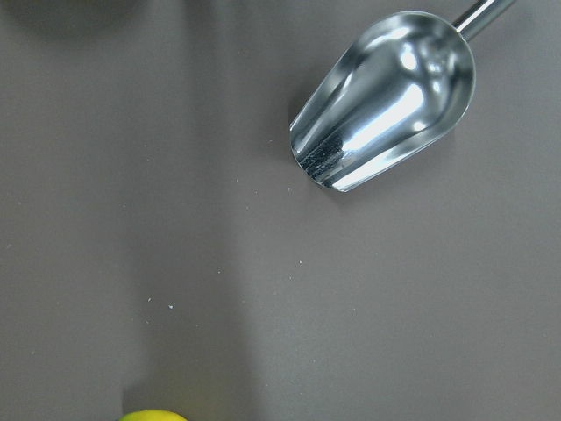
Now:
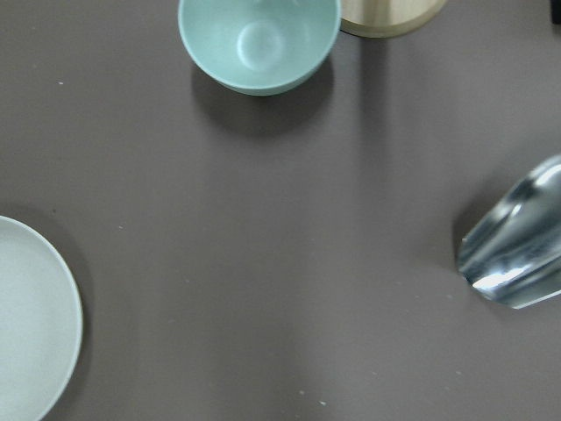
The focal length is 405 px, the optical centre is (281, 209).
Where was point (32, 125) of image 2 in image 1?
out of view
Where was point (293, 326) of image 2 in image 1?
[134, 235]
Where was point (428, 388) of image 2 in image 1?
[272, 281]
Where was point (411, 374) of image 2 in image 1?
[255, 269]
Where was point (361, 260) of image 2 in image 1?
[197, 160]
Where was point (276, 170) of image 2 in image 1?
[98, 71]
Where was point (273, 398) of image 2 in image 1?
[122, 307]
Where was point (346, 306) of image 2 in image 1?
[186, 209]
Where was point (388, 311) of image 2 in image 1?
[229, 210]
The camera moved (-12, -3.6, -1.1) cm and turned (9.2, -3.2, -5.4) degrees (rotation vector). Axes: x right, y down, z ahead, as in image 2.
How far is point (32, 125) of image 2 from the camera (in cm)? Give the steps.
Match in image 1: out of view, so can't triangulate
Depth by eye ≈ 39.5 cm
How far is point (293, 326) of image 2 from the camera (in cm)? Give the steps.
Match in image 1: (134, 235)
Lens distortion: small
Without the rotation = (134, 235) rotated by (-9.2, 3.2, 5.4) degrees = (152, 287)
Parallax in x = 152 - 293 = -141 px
Pixels from centre = 152 - 281 = -129 px
Depth = (focal length × move right - pixels from centre × move ahead) / parallax = (405 × (-12) - (-129) × (-1.1)) / (-141) = (-4860 - 141.9) / (-141) = -5001.9 / (-141) = 35.5 cm
